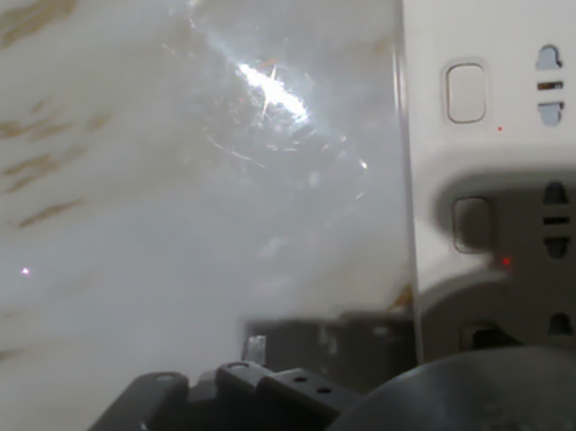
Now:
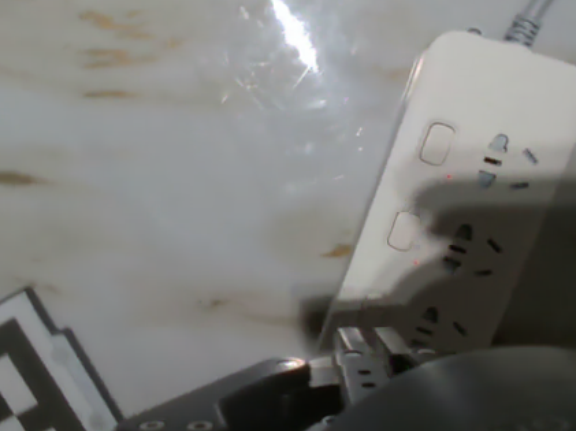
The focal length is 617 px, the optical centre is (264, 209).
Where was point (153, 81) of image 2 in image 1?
[93, 175]
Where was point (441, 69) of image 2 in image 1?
[430, 3]
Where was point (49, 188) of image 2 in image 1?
[20, 355]
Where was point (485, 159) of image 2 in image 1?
[538, 87]
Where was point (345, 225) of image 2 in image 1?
[397, 257]
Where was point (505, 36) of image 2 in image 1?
out of view
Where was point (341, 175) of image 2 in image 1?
[363, 193]
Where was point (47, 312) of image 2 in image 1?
out of view
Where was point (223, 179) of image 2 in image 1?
[222, 258]
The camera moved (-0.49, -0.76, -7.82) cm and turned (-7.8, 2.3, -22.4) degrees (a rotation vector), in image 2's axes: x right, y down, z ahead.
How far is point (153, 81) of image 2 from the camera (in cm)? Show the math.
Same point in image 1: (93, 175)
Lens distortion: small
With the camera's turn undone = (93, 175) rotated by (7.8, -2.3, 22.4) degrees = (106, 20)
Shift in y = 20 - 81 = -61 px
Pixels from centre = 20 - 209 = -189 px
Depth = (focal length * move down - pixels from centre * move ahead) / shift = (617 * (-0.76) - (-189) * (-7.82)) / (-61) = (-468.92 - 1477.98) / (-61) = -1946.9 / (-61) = 31.9 cm
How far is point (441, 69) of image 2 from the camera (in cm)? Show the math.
Same point in image 1: (430, 3)
Lens distortion: small
With the camera's turn undone = (430, 3) rotated by (7.8, -2.3, 22.4) degrees = (496, -11)
Shift in y = -11 - 69 = -80 px
Pixels from centre = -11 - 209 = -220 px
Depth = (focal length * move down - pixels from centre * move ahead) / shift = (617 * (-0.76) - (-220) * (-7.82)) / (-80) = (-468.92 - 1720.4) / (-80) = -2189.32 / (-80) = 27.4 cm
